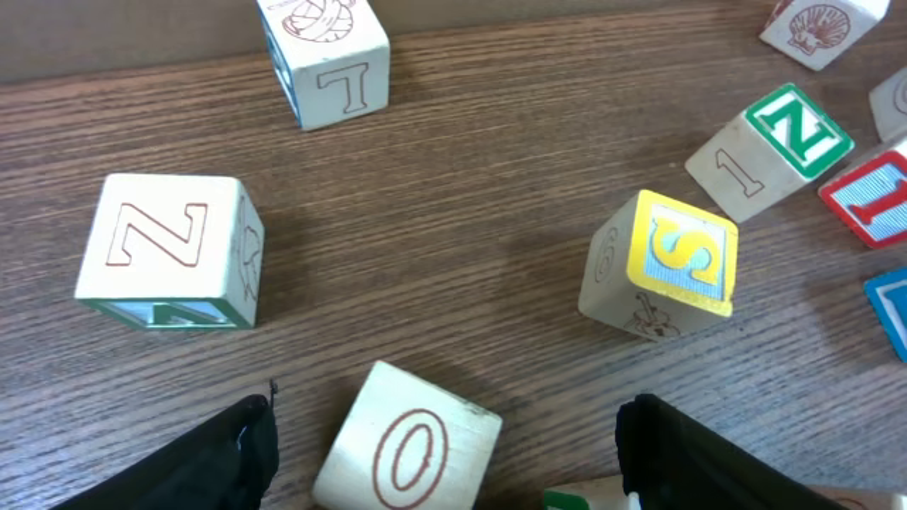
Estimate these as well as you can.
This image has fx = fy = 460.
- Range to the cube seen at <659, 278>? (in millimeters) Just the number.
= 115
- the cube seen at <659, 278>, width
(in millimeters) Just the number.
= 41
